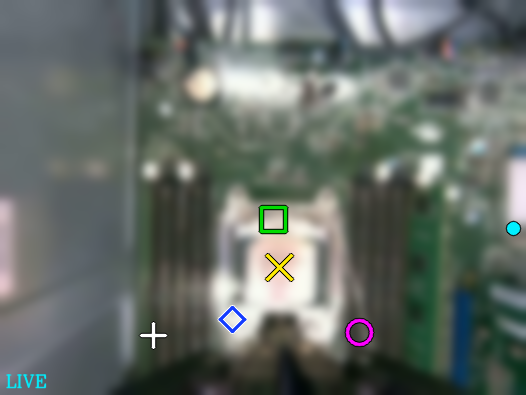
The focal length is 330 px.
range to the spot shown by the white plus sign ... 8 inches
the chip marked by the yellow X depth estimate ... 8 inches
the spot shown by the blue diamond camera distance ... 8 inches
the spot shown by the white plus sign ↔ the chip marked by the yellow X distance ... 4 inches
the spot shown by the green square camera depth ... 8 inches
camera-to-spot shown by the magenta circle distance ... 8 inches
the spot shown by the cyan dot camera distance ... 8 inches
